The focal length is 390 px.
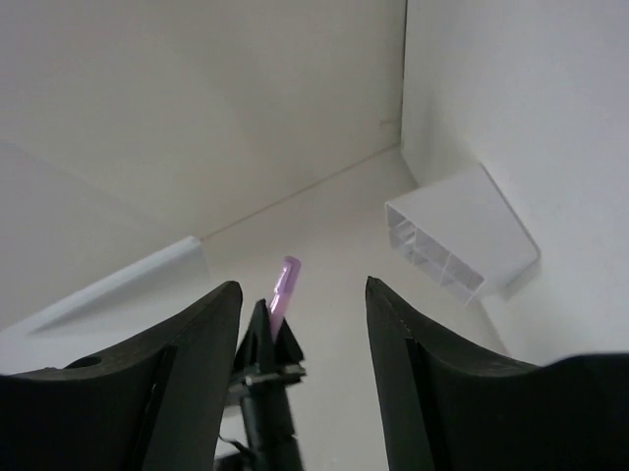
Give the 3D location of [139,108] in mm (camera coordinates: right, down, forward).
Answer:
(-247, -181, 536)

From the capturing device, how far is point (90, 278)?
94.5cm

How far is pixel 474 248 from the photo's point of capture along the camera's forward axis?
0.466 metres

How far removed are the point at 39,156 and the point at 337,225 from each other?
593 millimetres

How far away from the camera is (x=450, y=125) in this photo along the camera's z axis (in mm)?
560

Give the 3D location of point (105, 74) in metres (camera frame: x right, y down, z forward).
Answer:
(-0.257, -0.201, 0.469)

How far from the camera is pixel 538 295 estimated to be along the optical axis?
0.510 metres

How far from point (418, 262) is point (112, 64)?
0.528 m

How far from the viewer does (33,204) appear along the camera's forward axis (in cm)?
62.9

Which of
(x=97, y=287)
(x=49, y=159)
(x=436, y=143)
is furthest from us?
(x=97, y=287)

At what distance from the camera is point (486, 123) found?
1.488 feet

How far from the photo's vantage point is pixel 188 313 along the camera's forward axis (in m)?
0.106

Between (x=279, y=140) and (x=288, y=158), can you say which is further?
(x=288, y=158)

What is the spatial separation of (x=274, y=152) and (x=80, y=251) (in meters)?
0.466

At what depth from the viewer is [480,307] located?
32.24 inches

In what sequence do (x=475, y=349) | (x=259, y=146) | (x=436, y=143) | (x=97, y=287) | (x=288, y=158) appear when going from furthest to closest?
(x=97, y=287) → (x=288, y=158) → (x=259, y=146) → (x=436, y=143) → (x=475, y=349)

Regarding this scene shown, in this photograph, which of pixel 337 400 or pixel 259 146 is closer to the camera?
pixel 259 146

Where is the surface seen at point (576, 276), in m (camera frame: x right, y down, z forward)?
(0.269, 0.039, 0.397)

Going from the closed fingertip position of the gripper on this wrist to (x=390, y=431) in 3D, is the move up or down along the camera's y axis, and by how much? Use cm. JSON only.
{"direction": "down", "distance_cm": 2.9}

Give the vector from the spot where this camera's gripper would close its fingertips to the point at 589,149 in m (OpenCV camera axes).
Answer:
(0.221, -0.090, 0.155)

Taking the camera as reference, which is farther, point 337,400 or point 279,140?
point 337,400

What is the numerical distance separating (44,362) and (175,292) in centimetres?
39.8

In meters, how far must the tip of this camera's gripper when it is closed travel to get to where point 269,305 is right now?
0.347

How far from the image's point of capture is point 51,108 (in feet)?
1.574

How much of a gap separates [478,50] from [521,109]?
84 millimetres

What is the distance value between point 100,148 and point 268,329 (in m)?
0.375

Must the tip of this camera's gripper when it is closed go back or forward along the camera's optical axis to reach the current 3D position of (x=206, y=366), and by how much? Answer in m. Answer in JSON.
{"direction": "back", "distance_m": 0.050}
